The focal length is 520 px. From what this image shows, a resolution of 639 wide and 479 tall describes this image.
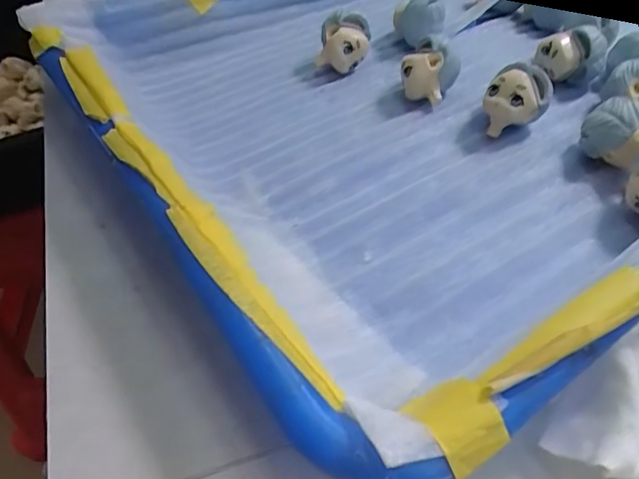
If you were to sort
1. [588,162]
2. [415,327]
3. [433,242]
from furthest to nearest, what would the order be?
[588,162] > [433,242] > [415,327]

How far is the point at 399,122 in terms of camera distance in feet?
0.718

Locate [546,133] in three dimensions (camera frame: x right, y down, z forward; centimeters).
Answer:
(9.3, -4.3, 21.4)

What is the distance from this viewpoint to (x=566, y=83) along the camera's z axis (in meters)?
0.237

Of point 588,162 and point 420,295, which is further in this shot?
point 588,162

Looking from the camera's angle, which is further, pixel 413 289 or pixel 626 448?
pixel 413 289

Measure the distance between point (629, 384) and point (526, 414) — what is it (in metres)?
0.030

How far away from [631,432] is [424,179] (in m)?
0.107

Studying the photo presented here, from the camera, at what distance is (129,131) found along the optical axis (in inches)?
6.91

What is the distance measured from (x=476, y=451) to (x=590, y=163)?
0.139 m

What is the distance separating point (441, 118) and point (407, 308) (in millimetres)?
94

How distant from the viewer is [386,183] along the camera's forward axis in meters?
0.198

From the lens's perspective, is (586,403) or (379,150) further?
(379,150)

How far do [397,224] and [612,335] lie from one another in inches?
3.08

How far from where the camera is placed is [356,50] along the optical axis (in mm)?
237

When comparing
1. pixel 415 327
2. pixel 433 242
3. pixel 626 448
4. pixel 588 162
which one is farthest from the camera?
pixel 588 162

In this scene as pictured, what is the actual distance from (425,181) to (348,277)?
5.3 cm

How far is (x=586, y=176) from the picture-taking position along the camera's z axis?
0.654 feet

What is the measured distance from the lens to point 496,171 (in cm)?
20.0

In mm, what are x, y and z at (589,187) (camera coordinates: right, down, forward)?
(101, -19, 196)

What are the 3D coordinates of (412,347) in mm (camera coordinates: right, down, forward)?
(27, 32, 154)

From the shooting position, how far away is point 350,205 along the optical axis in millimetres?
190

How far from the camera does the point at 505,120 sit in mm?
208
